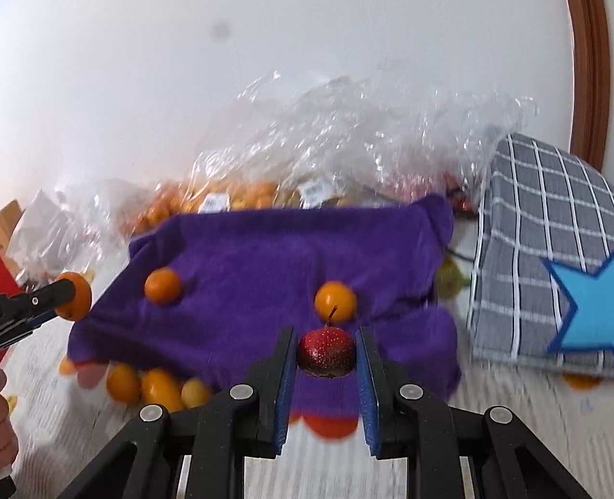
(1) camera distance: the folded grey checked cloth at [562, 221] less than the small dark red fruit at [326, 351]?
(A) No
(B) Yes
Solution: (A) No
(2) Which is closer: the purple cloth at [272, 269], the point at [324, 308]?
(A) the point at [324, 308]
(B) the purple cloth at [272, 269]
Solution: (A) the point at [324, 308]
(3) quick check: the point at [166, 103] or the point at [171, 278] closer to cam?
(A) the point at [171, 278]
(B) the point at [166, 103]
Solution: (A) the point at [171, 278]
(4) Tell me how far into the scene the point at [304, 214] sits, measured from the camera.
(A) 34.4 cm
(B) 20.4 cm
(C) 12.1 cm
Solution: (A) 34.4 cm
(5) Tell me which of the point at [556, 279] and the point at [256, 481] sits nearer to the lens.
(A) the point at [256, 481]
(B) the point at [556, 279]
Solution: (A) the point at [256, 481]
